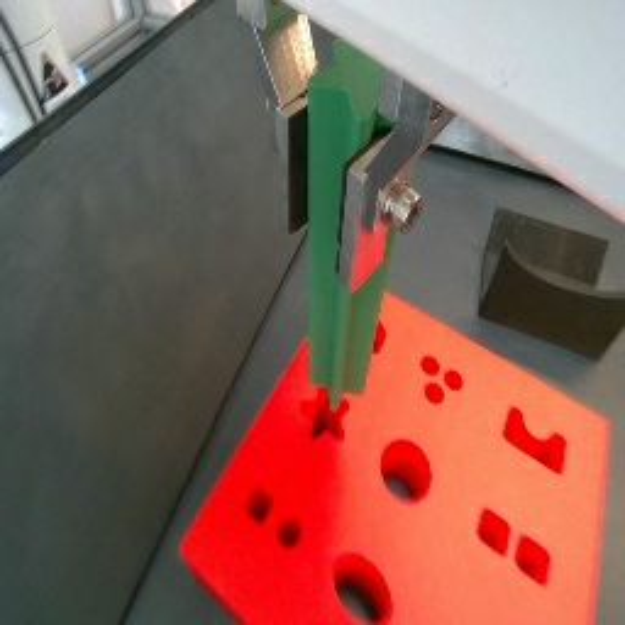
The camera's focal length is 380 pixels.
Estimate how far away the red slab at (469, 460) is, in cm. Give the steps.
Physical span: about 27.1 cm
Edge pixels: (233, 460), (606, 460)
Span in pixels = 606 - 233 = 373 px
Distance from the camera = focal length * physical span / span in pixels = 380 * 27.1 / 373 = 27.6 cm
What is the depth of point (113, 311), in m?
0.292
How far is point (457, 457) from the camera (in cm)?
27.6
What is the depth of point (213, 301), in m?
0.356
